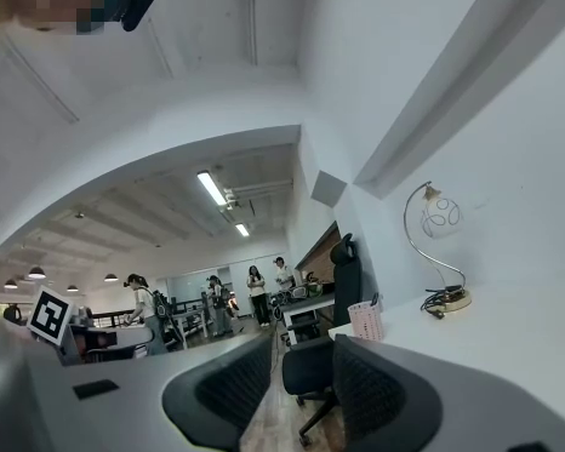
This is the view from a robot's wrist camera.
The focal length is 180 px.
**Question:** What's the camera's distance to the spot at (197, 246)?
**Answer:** roughly 513 cm

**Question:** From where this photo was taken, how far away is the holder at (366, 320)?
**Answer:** roughly 40 cm

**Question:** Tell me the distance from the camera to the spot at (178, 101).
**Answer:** roughly 156 cm

